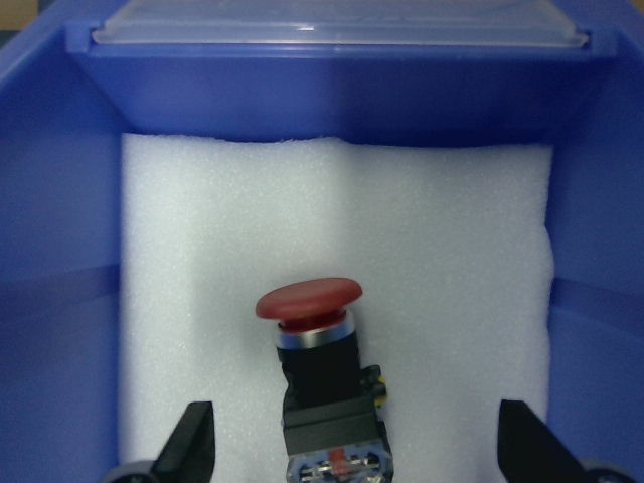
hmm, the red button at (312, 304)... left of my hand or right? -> left
